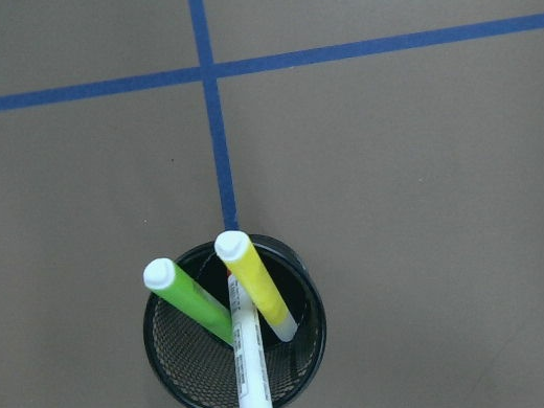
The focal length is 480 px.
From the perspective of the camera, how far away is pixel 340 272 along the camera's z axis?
0.33 meters

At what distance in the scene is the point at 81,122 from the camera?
34.2 cm

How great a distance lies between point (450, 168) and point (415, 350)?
5.02 inches

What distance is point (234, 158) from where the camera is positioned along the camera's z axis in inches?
13.20

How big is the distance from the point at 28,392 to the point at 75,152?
17.2cm

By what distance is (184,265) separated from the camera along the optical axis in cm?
25.0

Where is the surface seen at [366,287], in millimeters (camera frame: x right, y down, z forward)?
(65, 57, 330)

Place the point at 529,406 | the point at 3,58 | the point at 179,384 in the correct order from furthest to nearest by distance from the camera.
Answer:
the point at 3,58 → the point at 529,406 → the point at 179,384

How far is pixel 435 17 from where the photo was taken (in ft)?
1.08

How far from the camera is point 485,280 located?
0.33 meters

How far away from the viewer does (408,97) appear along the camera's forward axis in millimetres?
329

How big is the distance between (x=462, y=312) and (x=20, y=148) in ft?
1.07

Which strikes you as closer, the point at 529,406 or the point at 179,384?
the point at 179,384

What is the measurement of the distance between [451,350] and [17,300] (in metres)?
0.30

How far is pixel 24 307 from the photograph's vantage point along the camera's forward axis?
1.127 feet

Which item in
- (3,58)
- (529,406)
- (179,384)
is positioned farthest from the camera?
(3,58)

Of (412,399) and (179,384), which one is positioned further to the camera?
(412,399)

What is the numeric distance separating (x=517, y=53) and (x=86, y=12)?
0.982 feet

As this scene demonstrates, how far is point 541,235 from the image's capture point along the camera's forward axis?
324 millimetres

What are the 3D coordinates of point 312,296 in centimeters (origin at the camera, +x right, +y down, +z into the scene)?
(2.0, 4.6, 24.0)

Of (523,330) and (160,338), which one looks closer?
(160,338)

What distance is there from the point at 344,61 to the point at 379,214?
109mm

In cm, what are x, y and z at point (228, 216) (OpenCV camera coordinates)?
(-3.0, 0.8, 33.5)
